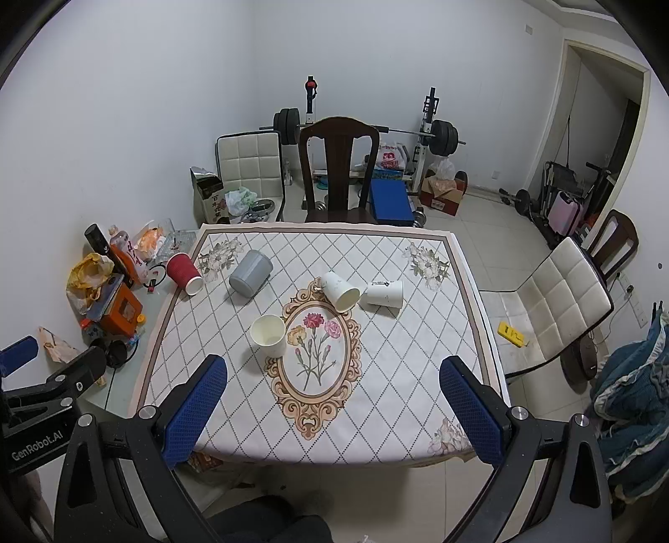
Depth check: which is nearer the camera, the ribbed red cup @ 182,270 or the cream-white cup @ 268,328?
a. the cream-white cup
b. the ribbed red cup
a
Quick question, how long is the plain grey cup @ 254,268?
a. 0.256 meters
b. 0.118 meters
b
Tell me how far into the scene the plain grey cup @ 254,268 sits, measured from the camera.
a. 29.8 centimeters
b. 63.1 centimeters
b
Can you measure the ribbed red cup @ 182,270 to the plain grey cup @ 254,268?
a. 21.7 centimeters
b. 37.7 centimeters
a
